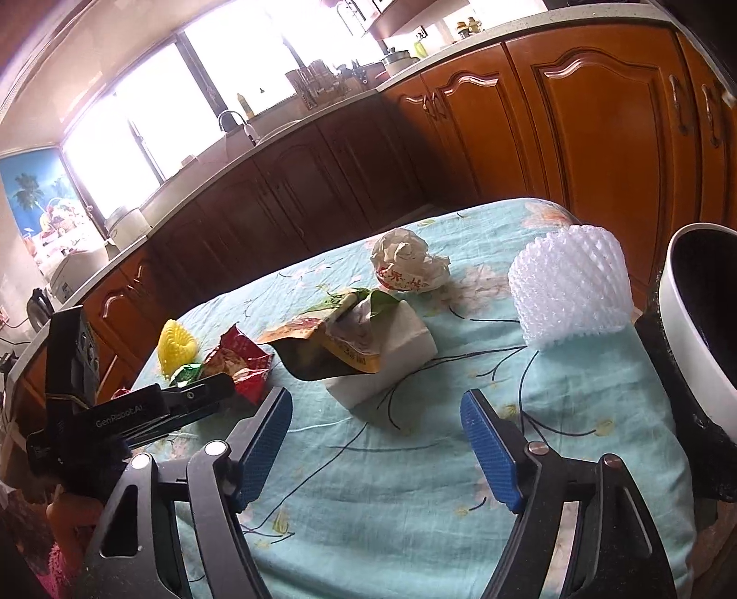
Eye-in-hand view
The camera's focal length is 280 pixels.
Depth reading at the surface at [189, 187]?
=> about 56.8 inches
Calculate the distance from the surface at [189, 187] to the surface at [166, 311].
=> about 35.5 inches
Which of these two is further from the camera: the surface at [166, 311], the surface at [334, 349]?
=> the surface at [166, 311]
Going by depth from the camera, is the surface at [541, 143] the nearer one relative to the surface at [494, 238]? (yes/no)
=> no
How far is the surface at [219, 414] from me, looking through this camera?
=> about 10.4 inches
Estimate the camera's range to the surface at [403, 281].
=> about 9.0 inches
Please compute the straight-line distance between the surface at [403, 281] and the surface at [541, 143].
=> about 26.4 inches
